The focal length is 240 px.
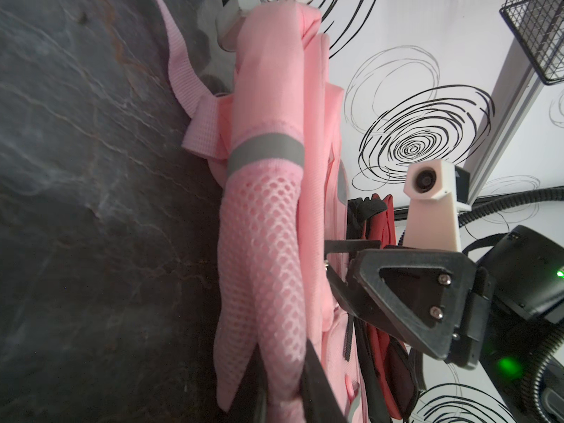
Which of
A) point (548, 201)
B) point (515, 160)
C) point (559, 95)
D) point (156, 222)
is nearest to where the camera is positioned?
point (156, 222)

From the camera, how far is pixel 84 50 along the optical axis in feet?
0.269

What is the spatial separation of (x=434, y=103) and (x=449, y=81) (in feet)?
0.165

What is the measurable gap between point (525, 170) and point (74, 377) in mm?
977

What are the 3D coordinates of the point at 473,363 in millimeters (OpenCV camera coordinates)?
(127, 95, 156)

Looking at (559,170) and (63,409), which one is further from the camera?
(559,170)

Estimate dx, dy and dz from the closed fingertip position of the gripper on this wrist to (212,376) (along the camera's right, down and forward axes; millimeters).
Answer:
(-36, 27, 25)

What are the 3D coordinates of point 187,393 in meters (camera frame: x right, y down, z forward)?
(-0.041, 0.075, 0.103)

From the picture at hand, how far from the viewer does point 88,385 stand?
70 mm

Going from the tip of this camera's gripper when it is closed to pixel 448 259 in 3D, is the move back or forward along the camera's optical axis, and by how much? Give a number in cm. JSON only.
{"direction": "forward", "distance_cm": 6.1}

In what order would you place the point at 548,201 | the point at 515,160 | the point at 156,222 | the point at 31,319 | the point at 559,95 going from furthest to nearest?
the point at 548,201
the point at 515,160
the point at 559,95
the point at 156,222
the point at 31,319

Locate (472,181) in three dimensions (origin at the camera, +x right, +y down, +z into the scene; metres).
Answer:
(0.552, -0.082, 0.683)

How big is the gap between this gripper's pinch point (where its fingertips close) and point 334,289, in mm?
98

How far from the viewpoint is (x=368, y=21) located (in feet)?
1.293

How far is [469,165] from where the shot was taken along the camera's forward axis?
2.222 ft

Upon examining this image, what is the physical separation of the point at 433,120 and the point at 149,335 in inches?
26.24

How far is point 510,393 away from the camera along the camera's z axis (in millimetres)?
192

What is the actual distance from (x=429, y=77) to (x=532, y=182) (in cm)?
54.6

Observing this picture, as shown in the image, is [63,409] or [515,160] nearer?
[63,409]

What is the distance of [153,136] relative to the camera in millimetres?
105

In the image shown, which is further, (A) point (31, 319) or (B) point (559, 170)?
(B) point (559, 170)

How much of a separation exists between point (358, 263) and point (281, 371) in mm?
89

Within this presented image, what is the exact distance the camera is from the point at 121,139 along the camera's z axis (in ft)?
0.298

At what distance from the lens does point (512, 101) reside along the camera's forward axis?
1.575 ft

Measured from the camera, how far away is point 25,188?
63 millimetres

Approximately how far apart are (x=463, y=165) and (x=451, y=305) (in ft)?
2.270

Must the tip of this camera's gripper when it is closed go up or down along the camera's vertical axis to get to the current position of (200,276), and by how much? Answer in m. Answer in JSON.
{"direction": "up", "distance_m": 0.020}
